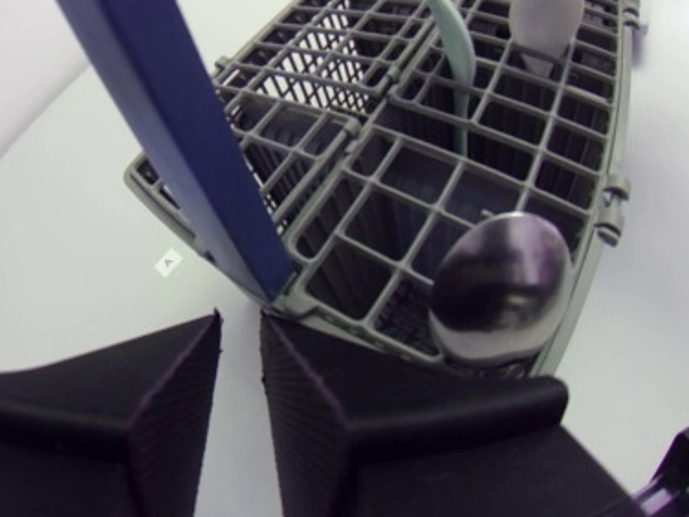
depth at point (107, 118) (centimeters): 36.3
point (65, 437) depth (from camera) (centimeters): 3.4
point (79, 107) to point (253, 336) straight line (centimeters): 37.7
